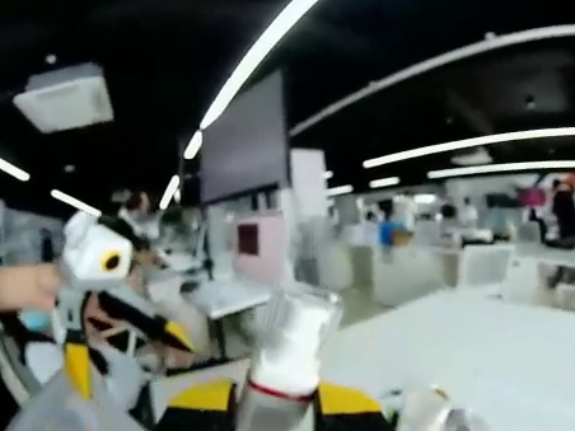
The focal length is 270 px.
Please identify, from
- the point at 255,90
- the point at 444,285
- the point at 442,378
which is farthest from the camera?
the point at 444,285

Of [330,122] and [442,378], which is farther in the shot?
[330,122]

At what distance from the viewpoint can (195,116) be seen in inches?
131.36

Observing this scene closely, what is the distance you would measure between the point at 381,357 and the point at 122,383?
2.320 ft

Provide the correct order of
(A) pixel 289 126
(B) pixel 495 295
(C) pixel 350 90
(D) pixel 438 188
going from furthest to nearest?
(D) pixel 438 188 > (C) pixel 350 90 > (B) pixel 495 295 > (A) pixel 289 126

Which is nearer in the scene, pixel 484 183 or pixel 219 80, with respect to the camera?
pixel 219 80

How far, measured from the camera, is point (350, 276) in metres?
3.630

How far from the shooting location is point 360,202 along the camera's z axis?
566.6cm

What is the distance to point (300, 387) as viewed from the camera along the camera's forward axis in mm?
86

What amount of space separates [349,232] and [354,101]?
1762mm

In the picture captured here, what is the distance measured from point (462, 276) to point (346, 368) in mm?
1400

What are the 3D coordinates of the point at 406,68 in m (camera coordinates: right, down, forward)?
(1.296, -1.682, 2.459)

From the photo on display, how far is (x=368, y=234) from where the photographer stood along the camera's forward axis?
3241 millimetres

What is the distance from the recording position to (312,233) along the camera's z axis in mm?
4192

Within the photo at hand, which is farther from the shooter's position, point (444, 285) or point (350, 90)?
point (350, 90)

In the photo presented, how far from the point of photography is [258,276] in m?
0.886

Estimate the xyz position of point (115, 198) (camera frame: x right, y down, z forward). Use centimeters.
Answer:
(-363.5, -49.3, 491.5)

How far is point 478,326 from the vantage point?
0.620 meters

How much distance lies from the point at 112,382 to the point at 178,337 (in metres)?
0.515

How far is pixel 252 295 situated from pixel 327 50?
260.9 centimetres

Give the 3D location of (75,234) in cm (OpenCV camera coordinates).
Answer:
(-22.7, 1.0, 22.6)

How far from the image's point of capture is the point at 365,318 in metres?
2.640

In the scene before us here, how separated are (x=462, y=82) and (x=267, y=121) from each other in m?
3.252
